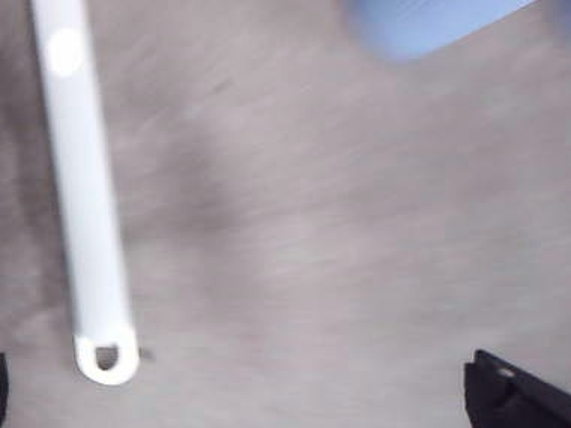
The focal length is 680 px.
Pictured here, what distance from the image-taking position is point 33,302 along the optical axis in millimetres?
245

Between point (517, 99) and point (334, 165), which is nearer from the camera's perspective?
point (334, 165)

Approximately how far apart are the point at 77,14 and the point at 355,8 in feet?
0.441

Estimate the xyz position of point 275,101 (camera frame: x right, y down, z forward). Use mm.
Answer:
(-5, -51, 310)

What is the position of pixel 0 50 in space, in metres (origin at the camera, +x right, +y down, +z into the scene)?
(-0.112, -0.064, 0.265)

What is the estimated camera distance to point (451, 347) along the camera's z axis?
313 mm

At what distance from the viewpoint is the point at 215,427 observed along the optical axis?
0.261 metres

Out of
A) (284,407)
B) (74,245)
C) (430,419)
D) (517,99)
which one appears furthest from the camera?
(517,99)

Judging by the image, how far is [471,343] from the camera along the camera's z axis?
0.318 meters

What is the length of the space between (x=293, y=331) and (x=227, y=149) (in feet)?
0.271

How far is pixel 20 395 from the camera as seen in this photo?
0.235 m

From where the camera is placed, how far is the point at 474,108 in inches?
14.05

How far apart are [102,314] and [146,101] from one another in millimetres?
92

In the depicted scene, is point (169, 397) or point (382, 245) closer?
point (169, 397)

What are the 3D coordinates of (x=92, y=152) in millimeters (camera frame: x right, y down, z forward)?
(-73, -23, 254)

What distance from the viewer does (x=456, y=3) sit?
29.0 centimetres

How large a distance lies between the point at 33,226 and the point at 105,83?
6.8 cm

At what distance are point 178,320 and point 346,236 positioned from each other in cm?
8.7

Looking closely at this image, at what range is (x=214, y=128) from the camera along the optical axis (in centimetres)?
29.4

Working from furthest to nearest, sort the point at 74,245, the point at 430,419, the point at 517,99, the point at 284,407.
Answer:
the point at 517,99 → the point at 430,419 → the point at 284,407 → the point at 74,245

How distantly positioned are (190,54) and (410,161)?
0.115m

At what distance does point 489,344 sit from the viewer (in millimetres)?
322

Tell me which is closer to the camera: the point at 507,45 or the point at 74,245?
the point at 74,245
